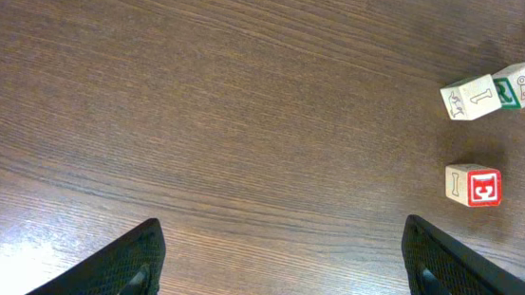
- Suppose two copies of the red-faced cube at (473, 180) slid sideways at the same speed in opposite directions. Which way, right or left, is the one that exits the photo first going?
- right
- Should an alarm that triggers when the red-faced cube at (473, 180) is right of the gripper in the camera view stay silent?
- no
